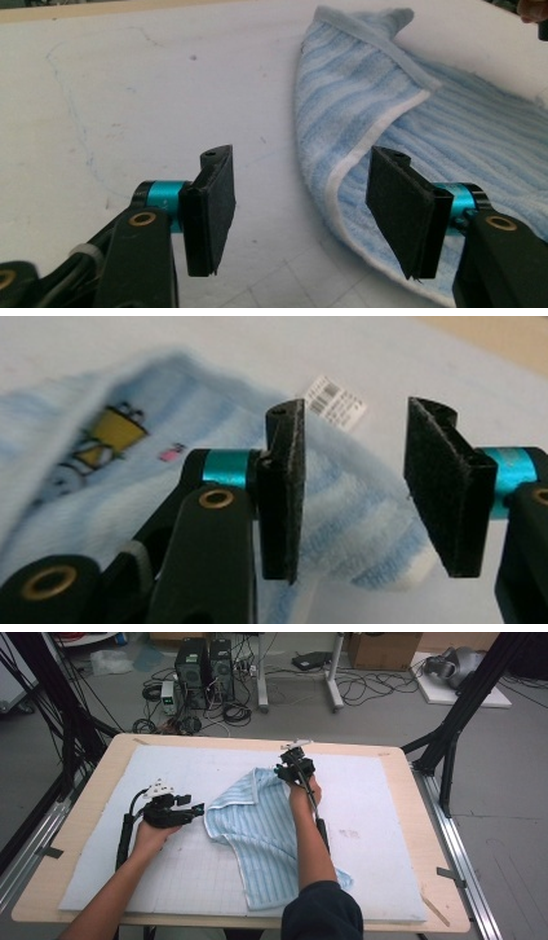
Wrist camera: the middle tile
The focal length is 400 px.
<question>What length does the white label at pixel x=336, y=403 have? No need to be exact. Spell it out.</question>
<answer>Three centimetres</answer>
